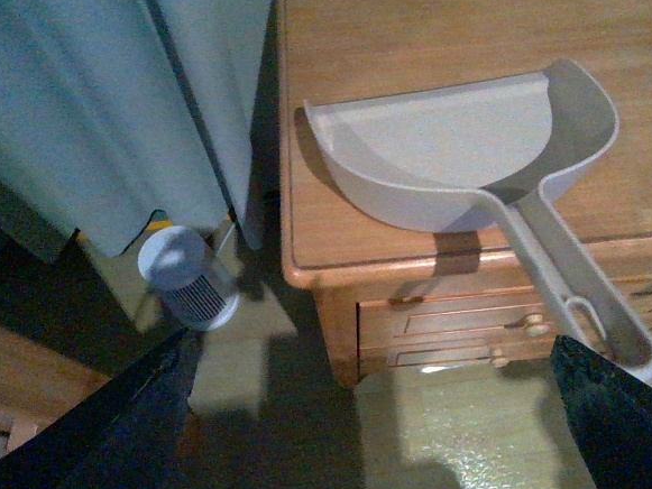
**Question:** Pick the nearer of the surface at x=443, y=464 and the surface at x=418, y=30.
**Answer:** surface at x=418, y=30

**Question:** In terms of distance to the camera, which is greater: the surface at x=21, y=462 or the surface at x=476, y=193?
**Answer:** surface at x=476, y=193

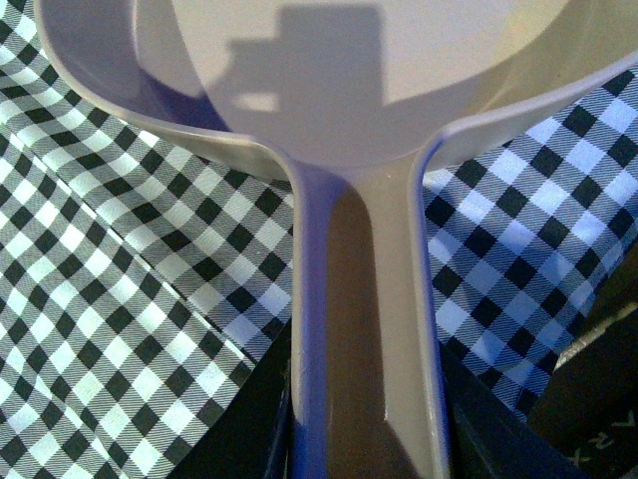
**Question:** Pick the nearer of the surface at x=432, y=93 and the surface at x=201, y=448.
**Answer:** surface at x=201, y=448

**Question:** In terms of distance to the camera, which is greater: the surface at x=36, y=274 or the surface at x=294, y=450?
**Answer:** surface at x=36, y=274

